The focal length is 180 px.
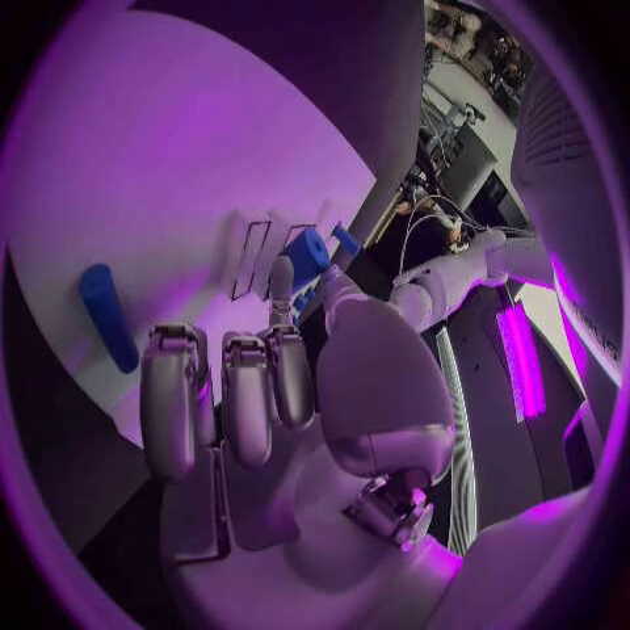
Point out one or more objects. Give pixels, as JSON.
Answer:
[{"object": "board", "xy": [147, 197]}]

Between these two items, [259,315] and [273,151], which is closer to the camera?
[273,151]

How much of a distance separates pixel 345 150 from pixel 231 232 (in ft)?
0.42

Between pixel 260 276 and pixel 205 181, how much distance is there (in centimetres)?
8.0

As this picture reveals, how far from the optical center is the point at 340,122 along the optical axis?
4.37 inches

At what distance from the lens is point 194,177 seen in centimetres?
6.0

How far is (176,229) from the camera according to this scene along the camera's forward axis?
0.221ft

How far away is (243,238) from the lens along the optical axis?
0.324 ft

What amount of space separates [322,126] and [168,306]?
0.470ft

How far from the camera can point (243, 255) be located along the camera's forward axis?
0.352ft

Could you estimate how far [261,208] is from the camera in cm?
11.0

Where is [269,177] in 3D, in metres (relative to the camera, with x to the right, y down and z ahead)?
(-0.026, -0.070, 0.098)

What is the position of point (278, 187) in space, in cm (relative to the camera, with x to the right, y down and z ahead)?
(-2.2, -7.2, 11.0)

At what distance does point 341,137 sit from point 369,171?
128 mm

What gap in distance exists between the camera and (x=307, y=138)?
0.10m

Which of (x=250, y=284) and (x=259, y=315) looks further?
(x=259, y=315)

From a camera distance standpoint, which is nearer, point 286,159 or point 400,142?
point 286,159

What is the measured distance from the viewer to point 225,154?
2.56 inches
